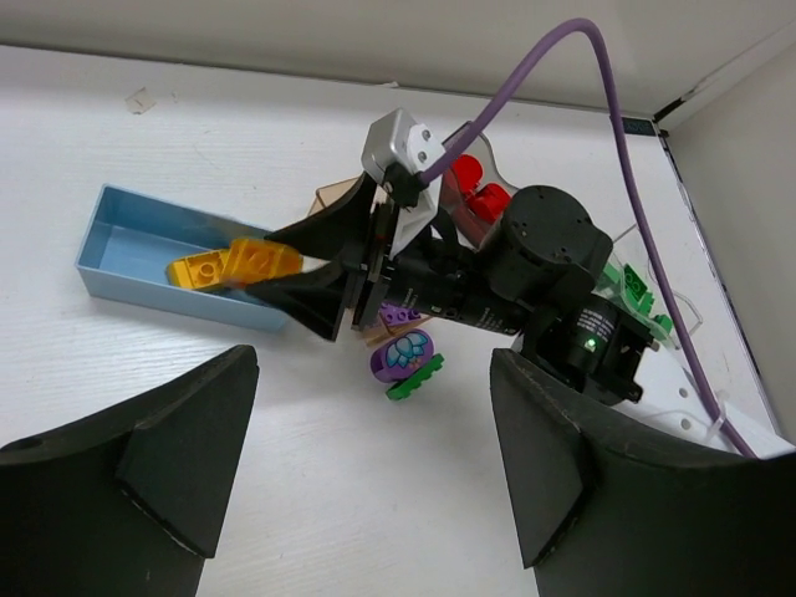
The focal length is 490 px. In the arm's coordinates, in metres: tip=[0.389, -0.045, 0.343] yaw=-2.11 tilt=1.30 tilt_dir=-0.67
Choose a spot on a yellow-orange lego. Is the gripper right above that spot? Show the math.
Yellow-orange lego: pixel (194, 273)
Spot straight below the gripper: (228, 449)
Gap right in the image ≈ -0.052 m
Gap up in the image ≈ 0.151 m
Image right, in the arm's axes = (cos(yaw), sin(yaw)) = (cos(-2.11), sin(-2.11)) = (-0.513, -0.858)
Image up, in the arm's axes = (-sin(yaw), cos(yaw)) = (0.858, -0.513)
Move = gap right × image right + gap up × image up = -0.052 × (-0.513, -0.858) + 0.151 × (0.858, -0.513) = (0.156, -0.033) m
Target = tip + move = (0.389, -0.045) + (0.156, -0.033) = (0.545, -0.078) m
Distance to move = √(0.156² + (-0.033)²) = 0.159 m
Lined up (within 0.02 m)? 0.159 ≥ 0.02, so no
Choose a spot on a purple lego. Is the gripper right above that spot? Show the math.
Purple lego: pixel (393, 363)
Spot straight below the gripper: (228, 449)
Gap right in the image ≈ 0.144 m
Gap up in the image ≈ 0.085 m
Image right, in the arm's axes = (cos(yaw), sin(yaw)) = (cos(-2.11), sin(-2.11)) = (-0.513, -0.858)
Image up, in the arm's axes = (-sin(yaw), cos(yaw)) = (0.858, -0.513)
Move = gap right × image right + gap up × image up = 0.144 × (-0.513, -0.858) + 0.085 × (0.858, -0.513) = (-0.001, -0.167) m
Target = tip + move = (0.389, -0.045) + (-0.001, -0.167) = (0.388, -0.212) m
Distance to move = √((-0.001)² + (-0.167)²) = 0.167 m
Lined up (within 0.02 m)? 0.167 ≥ 0.02, so no
